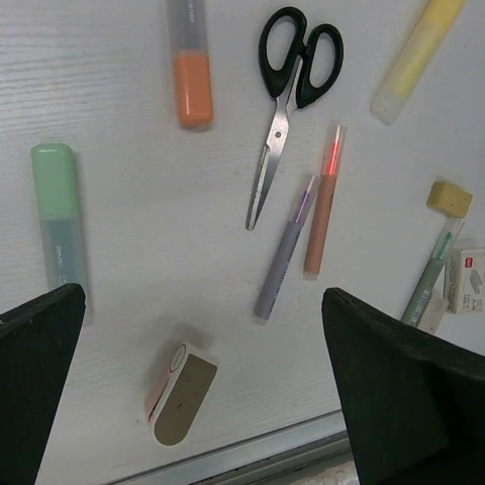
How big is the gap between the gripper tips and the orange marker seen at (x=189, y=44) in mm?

177 millimeters.

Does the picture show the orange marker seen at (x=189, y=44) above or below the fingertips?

Above.

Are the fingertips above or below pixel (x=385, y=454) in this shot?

Above.

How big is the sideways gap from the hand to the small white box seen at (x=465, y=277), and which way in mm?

221 millimeters right.

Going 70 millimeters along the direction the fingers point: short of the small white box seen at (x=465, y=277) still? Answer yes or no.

Yes.

